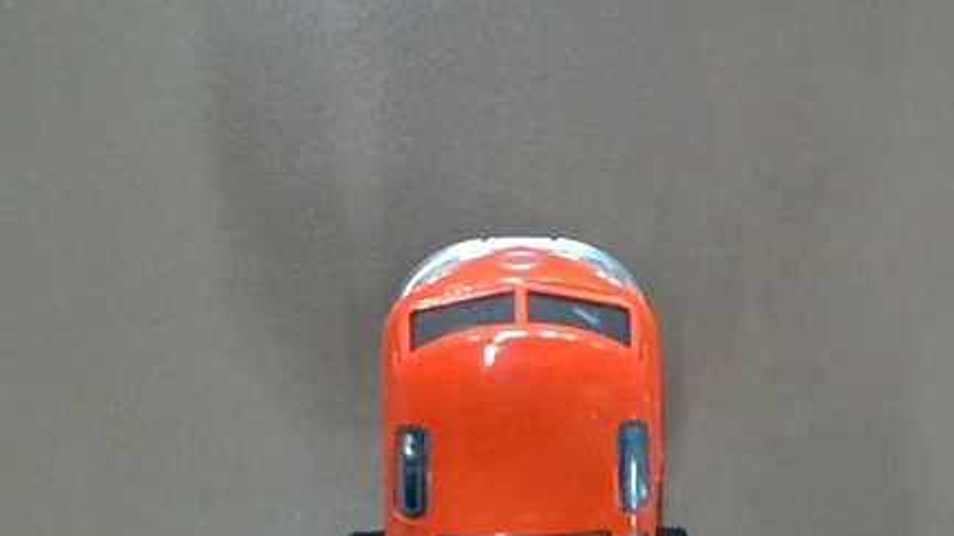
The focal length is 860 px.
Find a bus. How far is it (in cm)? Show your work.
Pixel: (524, 435)
Endpoints: (385, 504), (659, 504)
Span in the image = 659 - 385 = 274 px
True span ≈ 4.3 cm
Distance from the camera = focal length × true span / span in the image = 860 × 4.3 / 274 = 13.5 cm
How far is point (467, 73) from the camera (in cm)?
17.5
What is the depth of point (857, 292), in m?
0.185
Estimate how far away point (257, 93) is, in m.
0.172
